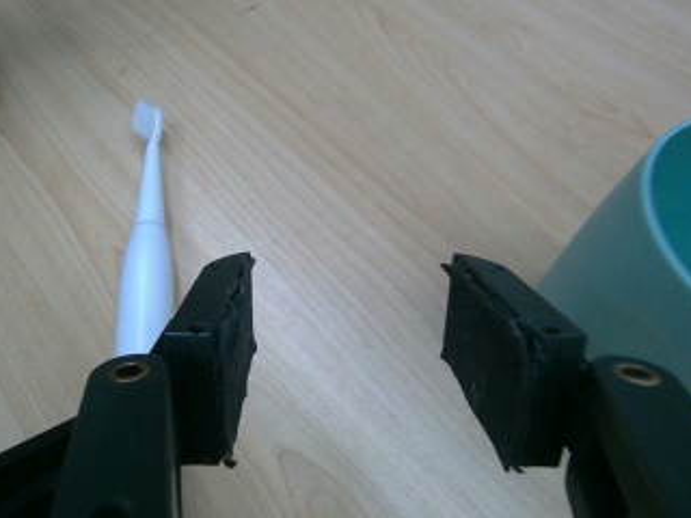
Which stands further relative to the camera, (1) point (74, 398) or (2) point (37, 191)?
(2) point (37, 191)

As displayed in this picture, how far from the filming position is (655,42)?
1.094ft

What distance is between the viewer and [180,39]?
305 mm

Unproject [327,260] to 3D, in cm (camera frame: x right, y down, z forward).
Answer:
(-1.0, 0.1, 23.6)

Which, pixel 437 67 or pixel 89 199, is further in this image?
pixel 437 67

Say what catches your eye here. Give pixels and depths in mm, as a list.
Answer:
- toothbrush (147, 253): 206 mm
- mug (674, 292): 133 mm

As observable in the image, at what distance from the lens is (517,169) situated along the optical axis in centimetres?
27.3

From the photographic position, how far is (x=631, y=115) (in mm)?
299

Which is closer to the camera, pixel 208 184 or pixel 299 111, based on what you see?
pixel 208 184

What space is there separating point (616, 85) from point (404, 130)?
0.145 m

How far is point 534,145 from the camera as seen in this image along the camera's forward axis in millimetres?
283

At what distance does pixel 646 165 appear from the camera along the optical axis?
5.75 inches

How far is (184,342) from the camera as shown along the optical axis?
0.226ft

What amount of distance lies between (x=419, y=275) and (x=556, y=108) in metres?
0.150

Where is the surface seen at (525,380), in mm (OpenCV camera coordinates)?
(27, 18, 72)

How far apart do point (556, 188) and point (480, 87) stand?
0.273 feet

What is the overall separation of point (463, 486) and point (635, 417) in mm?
151

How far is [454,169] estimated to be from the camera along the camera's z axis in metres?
0.270
